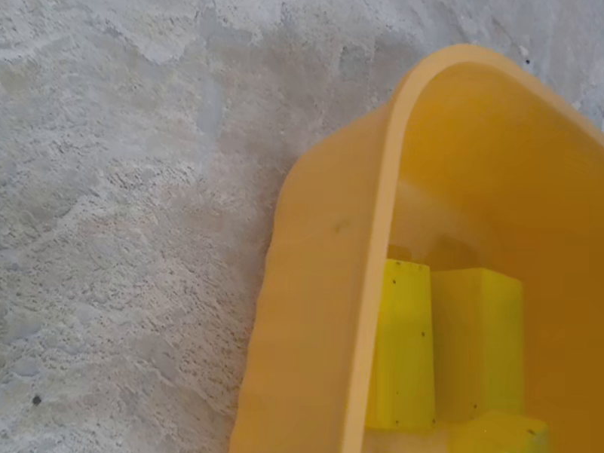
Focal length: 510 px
the spot at pixel (50, 378) camera depth: 136 mm
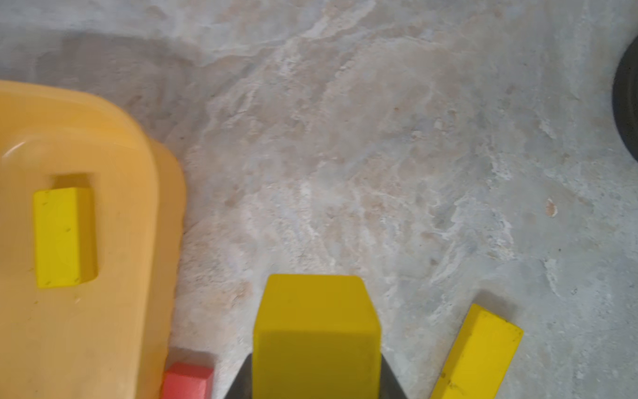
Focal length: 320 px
the spot at pixel (564, 333) camera depth: 225 mm
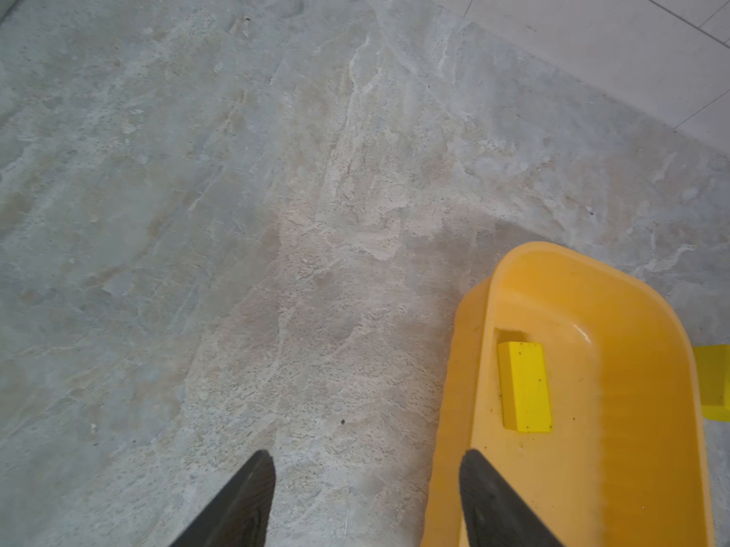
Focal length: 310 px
the spot at pixel (249, 403) camera depth: 190 mm
